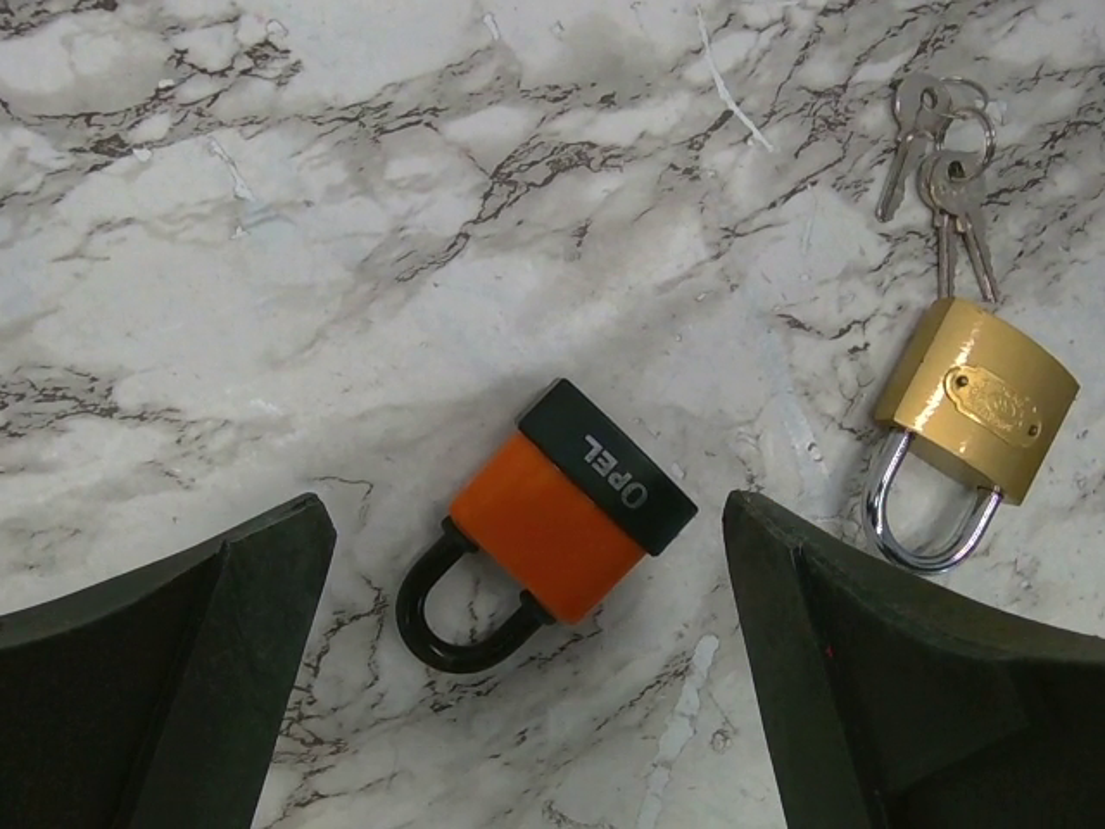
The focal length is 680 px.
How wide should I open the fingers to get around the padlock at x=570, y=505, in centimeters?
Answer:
4.1 centimeters
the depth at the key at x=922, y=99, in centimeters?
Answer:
19.2 centimeters
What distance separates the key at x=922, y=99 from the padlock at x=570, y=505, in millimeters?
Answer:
156 millimeters
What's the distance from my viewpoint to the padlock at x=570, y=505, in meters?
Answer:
0.153 meters
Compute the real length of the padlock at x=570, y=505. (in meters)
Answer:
0.072 meters
